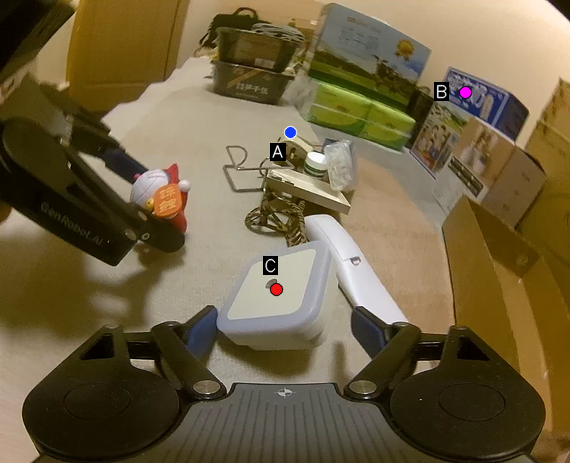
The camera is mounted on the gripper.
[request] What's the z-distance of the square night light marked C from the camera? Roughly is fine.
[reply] roughly 14 cm
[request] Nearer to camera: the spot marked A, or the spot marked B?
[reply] the spot marked A
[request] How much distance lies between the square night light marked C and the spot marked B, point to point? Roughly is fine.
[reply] roughly 62 cm
